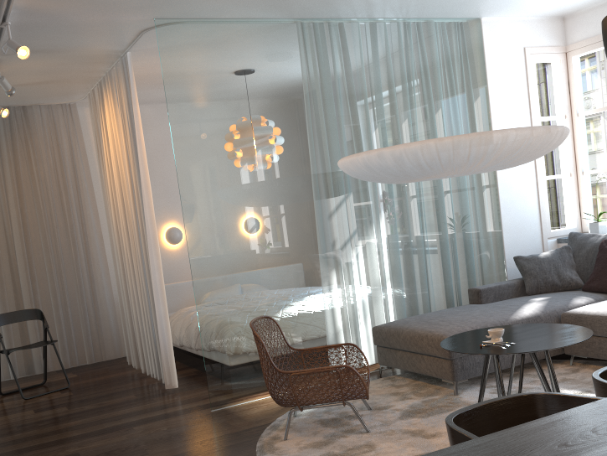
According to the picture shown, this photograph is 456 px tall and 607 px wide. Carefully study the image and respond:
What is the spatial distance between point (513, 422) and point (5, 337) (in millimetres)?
6300

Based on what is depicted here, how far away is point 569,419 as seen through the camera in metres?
1.99

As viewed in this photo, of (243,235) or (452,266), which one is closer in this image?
(243,235)

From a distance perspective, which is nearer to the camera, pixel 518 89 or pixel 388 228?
pixel 388 228

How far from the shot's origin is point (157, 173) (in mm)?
8567

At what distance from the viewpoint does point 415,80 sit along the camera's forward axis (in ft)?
20.3

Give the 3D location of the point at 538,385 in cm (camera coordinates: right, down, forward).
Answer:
(156, 104, 484)

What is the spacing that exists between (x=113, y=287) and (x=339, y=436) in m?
4.66

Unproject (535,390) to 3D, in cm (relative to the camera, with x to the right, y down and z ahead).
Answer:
(150, 105, 472)

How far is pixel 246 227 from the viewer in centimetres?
548

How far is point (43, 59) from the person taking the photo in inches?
235

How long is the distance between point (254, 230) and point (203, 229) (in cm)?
39

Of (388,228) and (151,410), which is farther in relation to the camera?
(388,228)

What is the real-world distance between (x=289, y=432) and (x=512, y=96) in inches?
149

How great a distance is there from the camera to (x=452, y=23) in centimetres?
638

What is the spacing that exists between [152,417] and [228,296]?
1.05m

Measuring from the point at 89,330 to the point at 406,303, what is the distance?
11.8 ft

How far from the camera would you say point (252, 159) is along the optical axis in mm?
5520

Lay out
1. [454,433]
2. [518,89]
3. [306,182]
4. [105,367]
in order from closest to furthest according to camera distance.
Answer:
1. [454,433]
2. [306,182]
3. [518,89]
4. [105,367]

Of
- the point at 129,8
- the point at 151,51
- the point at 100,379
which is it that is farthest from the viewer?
the point at 100,379

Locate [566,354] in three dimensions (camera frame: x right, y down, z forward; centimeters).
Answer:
(188, 90, 525)

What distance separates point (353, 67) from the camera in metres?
5.94

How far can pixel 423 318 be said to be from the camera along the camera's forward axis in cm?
553
